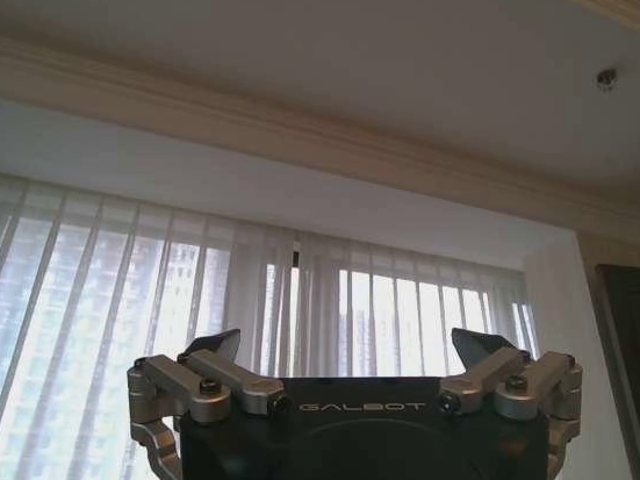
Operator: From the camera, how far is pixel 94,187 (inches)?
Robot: ~92.6 in
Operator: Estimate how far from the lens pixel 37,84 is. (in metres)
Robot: ~1.722 m
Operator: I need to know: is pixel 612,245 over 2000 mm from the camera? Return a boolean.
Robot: true
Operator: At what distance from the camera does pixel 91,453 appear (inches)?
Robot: ~82.6 in
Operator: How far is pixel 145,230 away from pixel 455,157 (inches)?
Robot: ~68.0 in
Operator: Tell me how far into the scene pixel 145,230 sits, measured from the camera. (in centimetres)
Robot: ~257.2 cm
